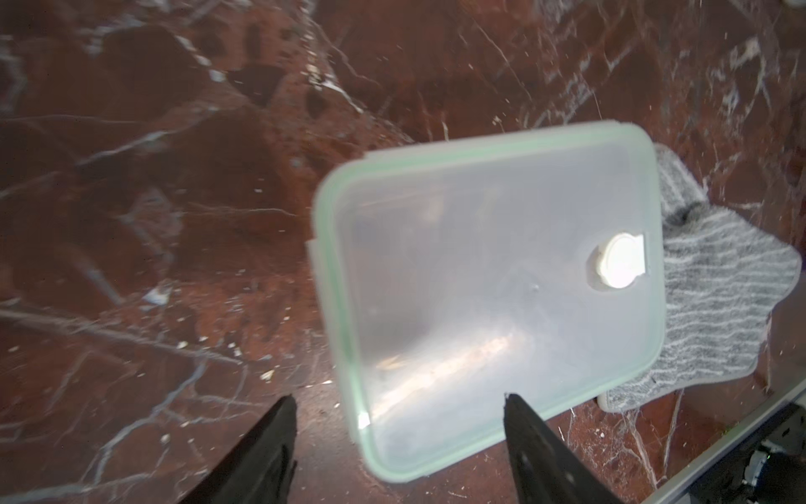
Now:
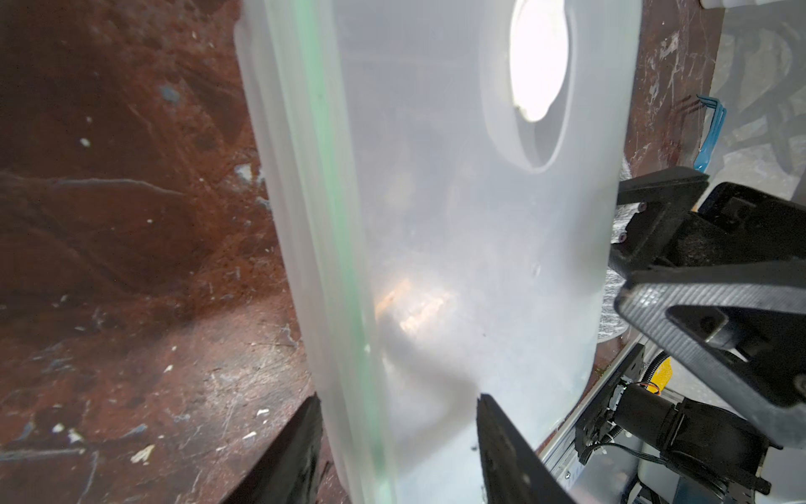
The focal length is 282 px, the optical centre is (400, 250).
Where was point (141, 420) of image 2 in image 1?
[268, 351]
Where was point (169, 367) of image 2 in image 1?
[284, 320]
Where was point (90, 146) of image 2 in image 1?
[260, 192]
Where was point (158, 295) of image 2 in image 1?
[282, 274]
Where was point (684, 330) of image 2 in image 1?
moved
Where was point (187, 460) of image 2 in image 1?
[289, 387]
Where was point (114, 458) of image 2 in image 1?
[253, 372]
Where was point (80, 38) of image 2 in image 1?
[262, 142]
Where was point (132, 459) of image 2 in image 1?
[261, 376]
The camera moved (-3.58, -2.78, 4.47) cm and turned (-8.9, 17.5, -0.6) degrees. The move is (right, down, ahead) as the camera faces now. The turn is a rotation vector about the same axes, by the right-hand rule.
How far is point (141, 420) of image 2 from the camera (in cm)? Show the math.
Match in image 1: (268, 351)
Lens distortion: small, but non-square pixels can throw off triangulation
Depth ≈ 10.8 cm
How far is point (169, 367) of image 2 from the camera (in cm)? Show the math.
Match in image 1: (284, 320)
Lens distortion: small
With the camera's turn undone = (284, 320) rotated by (8.9, -17.5, 0.6) degrees = (170, 282)
Disparity in y = 282 - 367 = -85 px
Pixels from centre = 282 - 250 = 32 px
Depth = (focal length · move down - pixels from centre · move ahead) / disparity = (282 · (-2.78) - 32 · 4.47) / (-85) = (-783.96 - 143.04) / (-85) = -927 / (-85) = 10.9 cm
